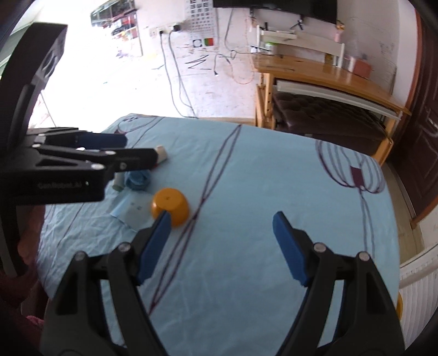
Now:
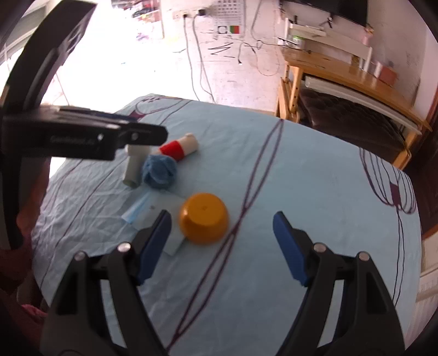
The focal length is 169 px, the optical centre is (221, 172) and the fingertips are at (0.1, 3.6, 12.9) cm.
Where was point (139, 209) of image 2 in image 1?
[122, 206]
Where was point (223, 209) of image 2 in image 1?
[181, 199]
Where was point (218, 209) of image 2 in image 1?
[177, 198]
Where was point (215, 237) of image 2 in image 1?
[179, 222]
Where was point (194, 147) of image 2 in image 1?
[164, 156]
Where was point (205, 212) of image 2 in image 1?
[168, 202]
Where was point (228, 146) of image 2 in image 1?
[192, 152]
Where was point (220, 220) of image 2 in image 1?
[178, 205]
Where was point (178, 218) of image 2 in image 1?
[150, 210]
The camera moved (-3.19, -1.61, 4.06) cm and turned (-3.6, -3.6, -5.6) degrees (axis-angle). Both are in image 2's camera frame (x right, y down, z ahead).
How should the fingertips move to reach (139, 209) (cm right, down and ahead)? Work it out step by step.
Same point in image 1: (122, 206)
Lens distortion: large, but it has little effect on this depth
Corrected for the turn = (122, 206) rotated by (3.6, 3.6, 5.6) degrees = (134, 185)
Disparity in y = 185 - 209 = -24 px
Pixels from centre = 185 - 172 = 13 px
Depth = (focal length × move down - pixels from centre × move ahead) / disparity = (169 × (-1.61) - 13 × 4.06) / (-24) = (-272.09 - 52.78) / (-24) = -324.87 / (-24) = 13.5 cm
Right of the camera ≈ -7.3 cm
Down from the camera ≈ 3.3 cm
Offset = (right, down, depth) - fingertips = (-7.3, 3.3, 13.5) - (0.1, 3.6, 12.9) = (-7.4, -0.3, 0.6) cm
Between the fingers? no
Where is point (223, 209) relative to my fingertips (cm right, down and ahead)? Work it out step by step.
Same point in image 1: (181, 199)
Lens distortion: small
Corrected for the turn = (181, 199) rotated by (3.6, 3.6, 5.6) degrees = (190, 185)
Disparity in x = 190 - 223 = -33 px
Pixels from centre = 190 - 221 = -31 px
Depth = (focal length × move right - pixels from centre × move ahead) / disparity = (169 × (-3.19) - (-31) × 4.06) / (-33) = (-539.11 - (-125.86)) / (-33) = -413.25 / (-33) = 12.5 cm
Right of the camera = (x - centre x) × depth / focal length = (223 - 221) × 12.5 / 169 = 0.1 cm
Down from the camera = (y - centre y) × depth / focal length = (209 - 172) × 12.5 / 169 = 2.7 cm
Offset = (right, down, depth) - fingertips = (0.1, 2.7, 12.5) - (0.1, 3.6, 12.9) = (0.0, -0.9, -0.4) cm
Between the fingers? yes
